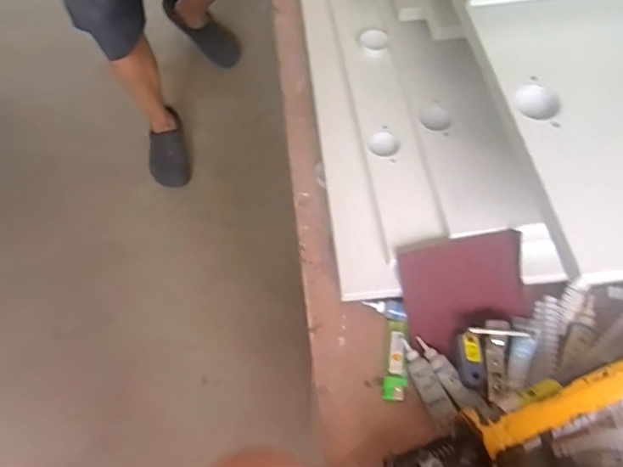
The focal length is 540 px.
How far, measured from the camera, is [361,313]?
1.841 feet

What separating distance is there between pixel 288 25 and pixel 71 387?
1.070 m

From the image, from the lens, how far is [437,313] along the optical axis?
550 millimetres

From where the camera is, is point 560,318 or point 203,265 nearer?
point 560,318

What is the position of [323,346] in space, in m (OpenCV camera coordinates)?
(0.013, 0.116, 0.550)

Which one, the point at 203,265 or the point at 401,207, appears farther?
the point at 203,265

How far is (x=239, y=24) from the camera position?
1.709 metres

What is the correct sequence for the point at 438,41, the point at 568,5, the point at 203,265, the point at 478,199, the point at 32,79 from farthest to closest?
the point at 32,79 → the point at 203,265 → the point at 438,41 → the point at 478,199 → the point at 568,5

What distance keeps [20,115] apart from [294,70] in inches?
49.65

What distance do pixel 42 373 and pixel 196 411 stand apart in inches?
16.71

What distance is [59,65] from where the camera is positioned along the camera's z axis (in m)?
1.760

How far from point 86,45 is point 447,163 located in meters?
1.622

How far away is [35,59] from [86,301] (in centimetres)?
86.6

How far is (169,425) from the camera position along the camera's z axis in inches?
50.11

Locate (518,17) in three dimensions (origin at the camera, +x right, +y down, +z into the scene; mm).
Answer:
(182, -190, 472)

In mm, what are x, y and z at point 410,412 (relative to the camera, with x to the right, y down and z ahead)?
(95, 172, 517)

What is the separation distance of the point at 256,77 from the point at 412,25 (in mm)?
1037

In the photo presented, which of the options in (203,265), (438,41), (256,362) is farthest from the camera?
(203,265)

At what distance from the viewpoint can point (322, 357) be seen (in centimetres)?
54.4

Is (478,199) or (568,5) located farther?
(478,199)

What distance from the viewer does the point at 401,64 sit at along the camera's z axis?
643 millimetres

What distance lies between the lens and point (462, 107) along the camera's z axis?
0.588 meters

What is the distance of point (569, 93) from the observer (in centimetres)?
50.0
